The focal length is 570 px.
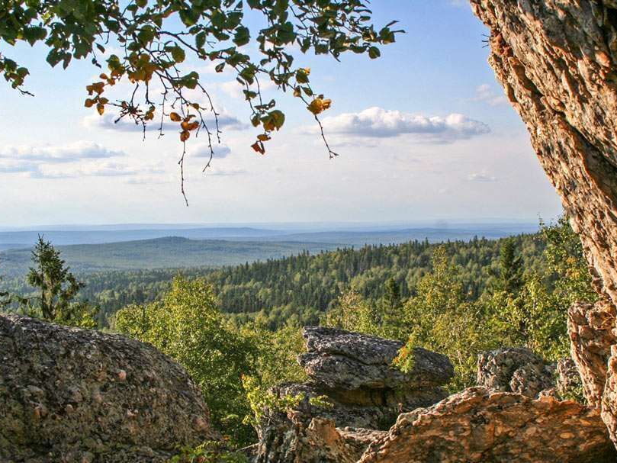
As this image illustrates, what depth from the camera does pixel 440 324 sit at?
148 feet

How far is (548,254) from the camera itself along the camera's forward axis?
2561 cm

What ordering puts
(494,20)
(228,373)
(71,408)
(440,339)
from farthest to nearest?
(440,339) > (228,373) > (71,408) > (494,20)

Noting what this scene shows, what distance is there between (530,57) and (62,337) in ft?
23.3

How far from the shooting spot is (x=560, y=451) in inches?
324

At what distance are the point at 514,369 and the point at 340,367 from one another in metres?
7.46

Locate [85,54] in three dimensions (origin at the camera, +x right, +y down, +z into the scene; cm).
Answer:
(-147, -116, 371)

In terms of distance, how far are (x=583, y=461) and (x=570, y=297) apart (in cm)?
1718

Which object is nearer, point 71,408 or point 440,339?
point 71,408

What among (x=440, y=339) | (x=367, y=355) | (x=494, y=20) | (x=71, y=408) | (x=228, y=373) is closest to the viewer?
(x=494, y=20)

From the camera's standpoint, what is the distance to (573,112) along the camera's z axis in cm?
458

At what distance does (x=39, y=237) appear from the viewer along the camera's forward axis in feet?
108

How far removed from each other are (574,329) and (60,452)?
275 inches

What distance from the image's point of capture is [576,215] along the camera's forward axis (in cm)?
551

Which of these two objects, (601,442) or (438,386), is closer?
(601,442)

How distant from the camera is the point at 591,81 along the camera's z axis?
4.18m

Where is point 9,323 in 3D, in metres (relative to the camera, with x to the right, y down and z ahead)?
(-4.37, 1.34, 8.23)

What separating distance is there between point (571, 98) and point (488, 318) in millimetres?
43909

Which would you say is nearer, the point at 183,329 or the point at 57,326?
the point at 57,326

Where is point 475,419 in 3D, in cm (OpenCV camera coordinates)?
(245, 275, 833)

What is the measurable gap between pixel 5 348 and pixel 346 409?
16.4m

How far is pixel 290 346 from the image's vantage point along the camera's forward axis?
52827 mm

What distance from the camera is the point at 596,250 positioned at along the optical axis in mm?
5619
